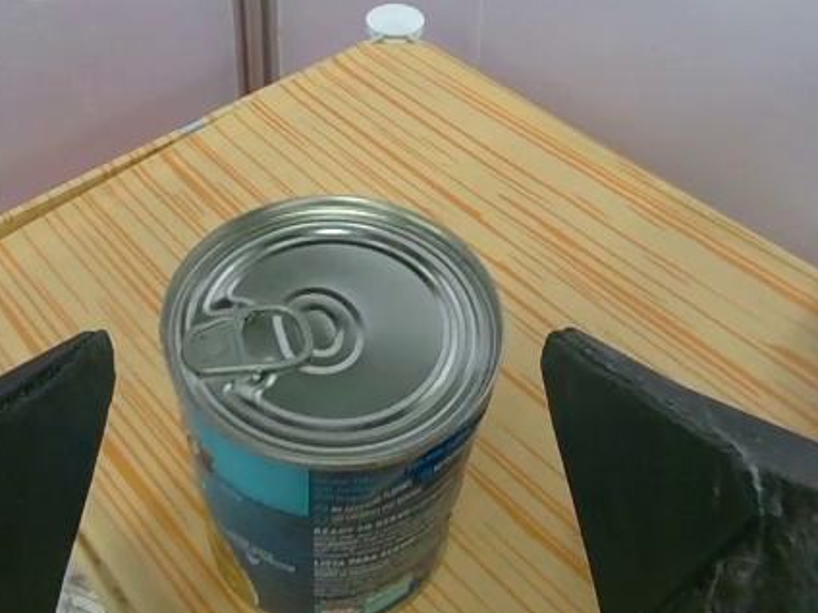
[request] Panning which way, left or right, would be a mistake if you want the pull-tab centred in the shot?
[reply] right
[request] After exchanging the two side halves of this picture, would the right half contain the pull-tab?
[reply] yes
